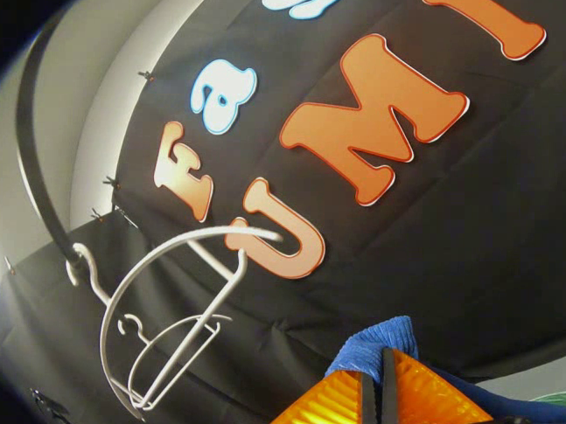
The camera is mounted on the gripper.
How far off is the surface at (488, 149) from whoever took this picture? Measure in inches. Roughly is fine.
The camera is 19 inches from the surface at (488, 149).
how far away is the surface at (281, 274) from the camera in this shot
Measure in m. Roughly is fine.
That's 0.83 metres.
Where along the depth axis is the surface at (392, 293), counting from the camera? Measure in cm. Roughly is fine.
73 centimetres from the camera.
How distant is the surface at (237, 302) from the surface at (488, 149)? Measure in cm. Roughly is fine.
I'd say 93 centimetres.
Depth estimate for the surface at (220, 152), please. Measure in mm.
The depth is 787 millimetres.
